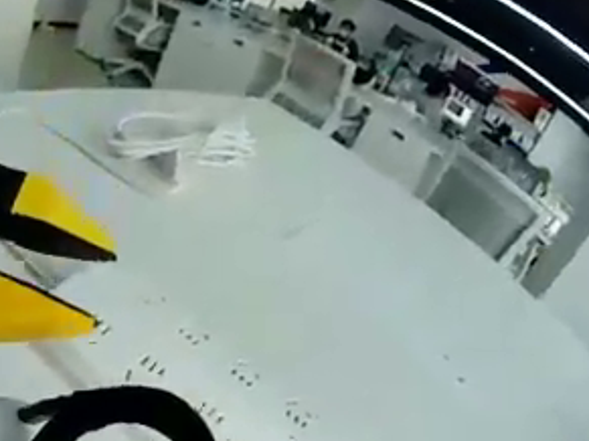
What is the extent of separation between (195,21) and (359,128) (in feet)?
4.535

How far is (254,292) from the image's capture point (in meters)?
0.406

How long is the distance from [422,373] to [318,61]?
2194mm

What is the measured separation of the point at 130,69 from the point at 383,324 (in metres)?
3.371

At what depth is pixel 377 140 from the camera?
2.356 m

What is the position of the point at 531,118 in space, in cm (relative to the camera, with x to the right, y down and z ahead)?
(285.9, -127.8, 448.4)

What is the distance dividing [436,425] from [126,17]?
3.613 metres

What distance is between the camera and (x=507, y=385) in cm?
53.3

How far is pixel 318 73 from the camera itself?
93.48 inches

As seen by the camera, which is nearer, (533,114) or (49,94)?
(49,94)

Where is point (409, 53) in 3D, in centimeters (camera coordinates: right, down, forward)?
(146.8, -205.5, 488.5)

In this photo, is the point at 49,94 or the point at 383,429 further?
the point at 49,94

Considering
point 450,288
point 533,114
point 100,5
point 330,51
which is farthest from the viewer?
point 533,114

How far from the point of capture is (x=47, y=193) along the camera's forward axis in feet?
0.517

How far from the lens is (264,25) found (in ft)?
11.375

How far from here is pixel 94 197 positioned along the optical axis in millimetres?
406

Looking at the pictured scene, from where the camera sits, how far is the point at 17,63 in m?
1.733

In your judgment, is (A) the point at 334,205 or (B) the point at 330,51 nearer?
(A) the point at 334,205

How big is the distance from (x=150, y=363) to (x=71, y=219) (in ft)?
0.496

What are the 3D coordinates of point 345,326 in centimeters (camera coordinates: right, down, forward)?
(5.5, 10.9, 43.8)

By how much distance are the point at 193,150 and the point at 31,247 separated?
1.271 ft

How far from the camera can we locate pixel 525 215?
1405mm

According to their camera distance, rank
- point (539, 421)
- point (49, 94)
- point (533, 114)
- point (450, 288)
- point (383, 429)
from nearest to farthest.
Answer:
point (383, 429) → point (539, 421) → point (49, 94) → point (450, 288) → point (533, 114)
